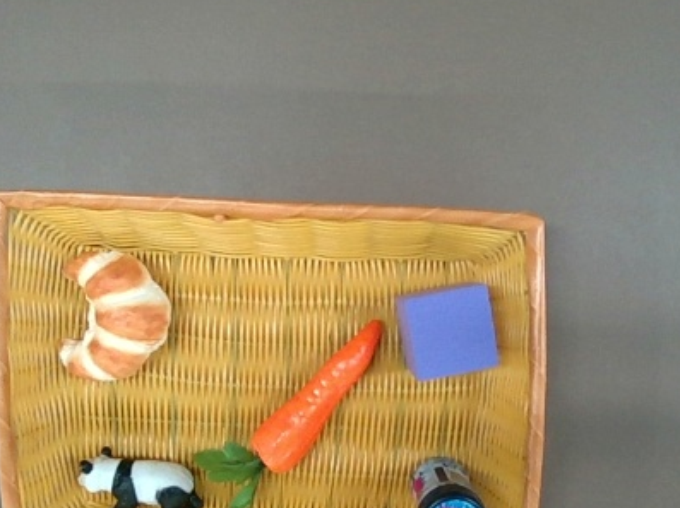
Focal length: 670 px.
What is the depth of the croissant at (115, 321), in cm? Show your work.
Physical size ≈ 9.4 cm
Opposite edges: (113, 379), (119, 253)
Size in pixels = √((119 - 113)² + (379 - 253)²) = 126 px
Distance from the camera = focal length · physical size / size in pixels = 670 · 9.4 / 126 = 50.0 cm
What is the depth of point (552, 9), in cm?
51.0
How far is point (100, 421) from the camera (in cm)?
53.4
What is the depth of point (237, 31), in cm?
50.6
